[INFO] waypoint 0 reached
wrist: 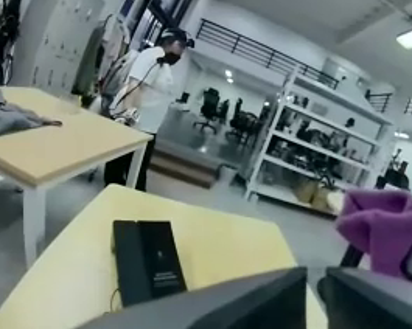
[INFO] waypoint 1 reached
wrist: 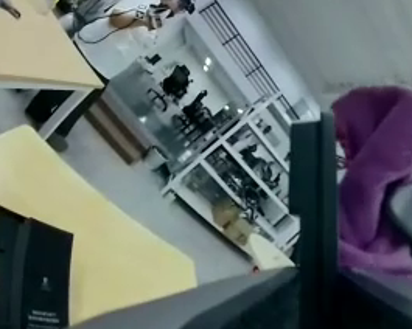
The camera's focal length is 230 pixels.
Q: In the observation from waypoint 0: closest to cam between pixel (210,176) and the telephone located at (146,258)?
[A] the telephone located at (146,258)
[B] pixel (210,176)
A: A
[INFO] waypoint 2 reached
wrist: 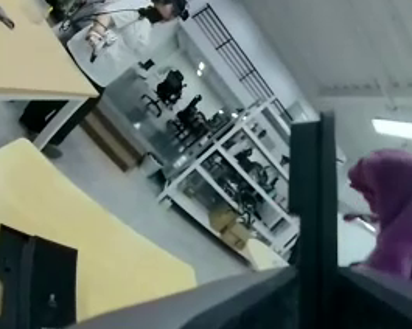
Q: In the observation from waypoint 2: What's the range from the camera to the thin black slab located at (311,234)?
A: 0.3 feet
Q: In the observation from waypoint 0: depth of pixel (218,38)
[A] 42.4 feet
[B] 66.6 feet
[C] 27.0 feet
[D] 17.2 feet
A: D
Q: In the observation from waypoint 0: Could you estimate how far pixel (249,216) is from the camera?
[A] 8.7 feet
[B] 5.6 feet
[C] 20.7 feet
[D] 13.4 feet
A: A
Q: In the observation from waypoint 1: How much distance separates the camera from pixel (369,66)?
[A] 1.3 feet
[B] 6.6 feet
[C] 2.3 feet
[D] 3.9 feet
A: B
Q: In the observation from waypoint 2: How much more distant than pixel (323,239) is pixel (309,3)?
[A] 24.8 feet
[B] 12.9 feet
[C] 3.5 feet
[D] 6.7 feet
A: D
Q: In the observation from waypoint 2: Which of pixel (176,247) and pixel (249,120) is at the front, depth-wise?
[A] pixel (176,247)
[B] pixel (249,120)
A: A
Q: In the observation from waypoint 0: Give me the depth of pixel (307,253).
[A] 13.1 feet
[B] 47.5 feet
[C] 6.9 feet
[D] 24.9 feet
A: C
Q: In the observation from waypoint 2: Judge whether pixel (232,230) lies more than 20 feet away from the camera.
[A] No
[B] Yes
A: A
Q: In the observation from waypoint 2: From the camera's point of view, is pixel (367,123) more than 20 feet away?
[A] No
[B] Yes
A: A
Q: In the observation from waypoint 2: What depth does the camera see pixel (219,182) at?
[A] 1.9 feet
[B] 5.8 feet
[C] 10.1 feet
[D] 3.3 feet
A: C
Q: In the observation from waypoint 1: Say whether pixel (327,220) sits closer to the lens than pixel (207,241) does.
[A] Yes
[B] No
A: A
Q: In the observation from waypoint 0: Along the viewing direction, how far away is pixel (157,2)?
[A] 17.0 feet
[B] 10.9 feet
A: A
